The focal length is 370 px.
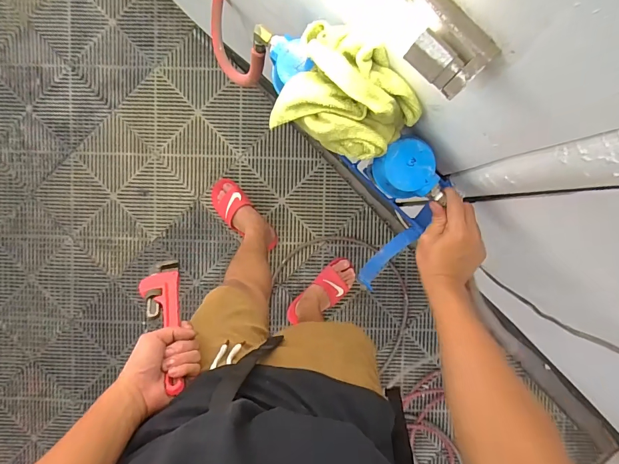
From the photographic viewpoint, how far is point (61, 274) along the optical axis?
1.247 m

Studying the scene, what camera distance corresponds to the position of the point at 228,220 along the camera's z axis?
1.190 m

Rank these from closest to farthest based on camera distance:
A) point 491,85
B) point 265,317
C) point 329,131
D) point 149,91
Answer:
point 491,85 → point 329,131 → point 265,317 → point 149,91

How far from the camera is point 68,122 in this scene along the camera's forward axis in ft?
4.033

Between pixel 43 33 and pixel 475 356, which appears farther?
pixel 43 33

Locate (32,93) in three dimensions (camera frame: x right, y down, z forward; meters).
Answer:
(-0.914, -0.456, 1.224)

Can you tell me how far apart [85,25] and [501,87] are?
138.5 centimetres

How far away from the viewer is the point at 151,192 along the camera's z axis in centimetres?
123.0

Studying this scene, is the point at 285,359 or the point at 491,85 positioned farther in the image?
the point at 285,359

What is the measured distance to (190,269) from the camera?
1.244 m

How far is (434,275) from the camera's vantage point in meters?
0.478

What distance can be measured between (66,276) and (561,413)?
1.705 m

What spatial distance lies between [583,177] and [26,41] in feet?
5.183

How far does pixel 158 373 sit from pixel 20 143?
119.3cm

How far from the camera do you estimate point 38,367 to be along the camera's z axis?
126.8cm

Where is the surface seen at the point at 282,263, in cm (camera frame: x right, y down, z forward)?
(-9.0, 10.4, 124.0)

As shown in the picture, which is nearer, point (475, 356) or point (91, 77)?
point (475, 356)

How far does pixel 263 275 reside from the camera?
2.999ft

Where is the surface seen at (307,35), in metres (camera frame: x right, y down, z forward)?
(-0.002, -0.225, 0.425)

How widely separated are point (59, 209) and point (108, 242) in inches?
7.68

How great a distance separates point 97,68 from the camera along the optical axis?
3.990 ft

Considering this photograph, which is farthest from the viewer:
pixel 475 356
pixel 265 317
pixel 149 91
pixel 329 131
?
pixel 149 91

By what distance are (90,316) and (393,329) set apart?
1.019 meters
